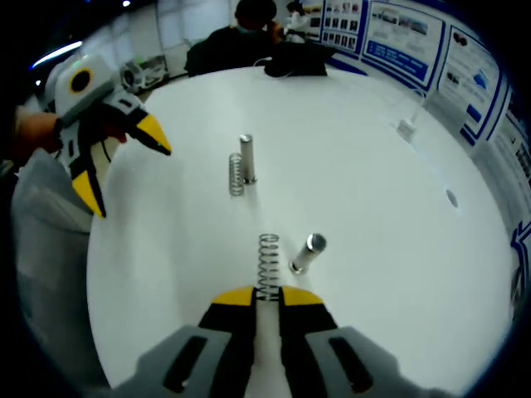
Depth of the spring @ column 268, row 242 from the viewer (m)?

0.151 m

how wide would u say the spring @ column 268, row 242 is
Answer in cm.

1.7 cm

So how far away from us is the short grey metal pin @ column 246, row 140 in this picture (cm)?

13.9 cm

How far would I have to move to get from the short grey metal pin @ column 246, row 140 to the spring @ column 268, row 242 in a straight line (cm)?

9.0 cm

